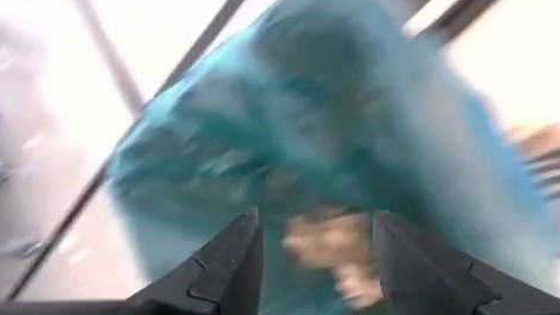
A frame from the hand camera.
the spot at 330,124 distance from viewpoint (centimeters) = 21.3
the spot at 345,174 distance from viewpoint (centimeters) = 22.8
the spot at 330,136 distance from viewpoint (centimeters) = 21.7
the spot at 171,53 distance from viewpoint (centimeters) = 163.2
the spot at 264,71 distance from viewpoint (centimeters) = 19.2
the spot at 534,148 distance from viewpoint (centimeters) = 31.0
